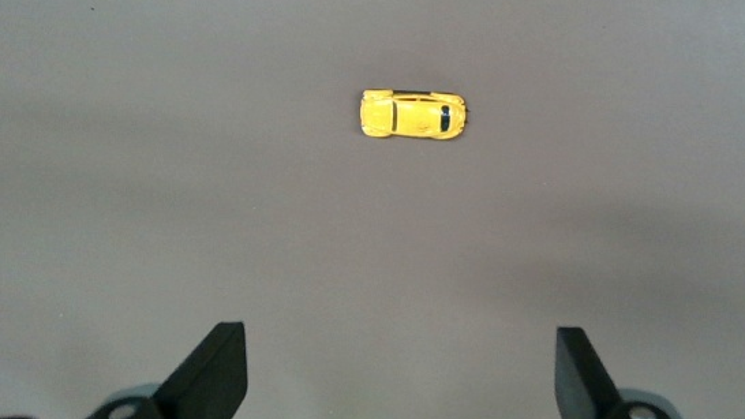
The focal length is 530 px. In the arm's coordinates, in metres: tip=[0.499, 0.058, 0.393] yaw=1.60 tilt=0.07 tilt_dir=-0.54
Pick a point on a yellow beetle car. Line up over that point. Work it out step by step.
Yellow beetle car: pixel (419, 115)
Where the gripper would land: (438, 140)
Error right in the picture ≈ -0.018 m
Error up in the picture ≈ 0.028 m
Picture right, in the arm's axes = (cos(yaw), sin(yaw)) = (cos(1.60), sin(1.60)) = (-0.029, 1.000)
Picture up, in the arm's axes = (-sin(yaw), cos(yaw)) = (-1.000, -0.029)
Move = error right × picture right + error up × picture up = -0.018 × (-0.029, 1.000) + 0.028 × (-1.000, -0.029) = (-0.027, -0.019) m
New position = tip + move = (0.499, 0.058) + (-0.027, -0.019) = (0.472, 0.039) m
Length of the move = √((-0.027)² + (-0.019)²) = 0.033 m
Already lined up (within 0.02 m)? 0.033 ≥ 0.02, so no
